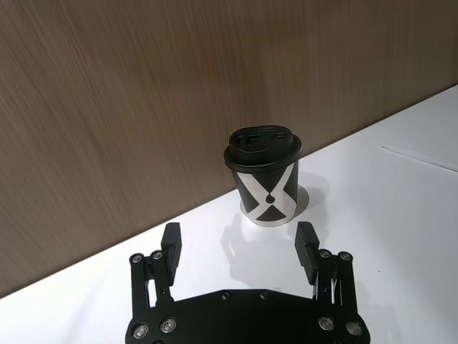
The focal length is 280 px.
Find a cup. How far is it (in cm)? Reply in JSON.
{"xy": [267, 180], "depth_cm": 30.1}
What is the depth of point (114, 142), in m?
0.335
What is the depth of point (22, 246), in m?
0.332
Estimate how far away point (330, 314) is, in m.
0.112
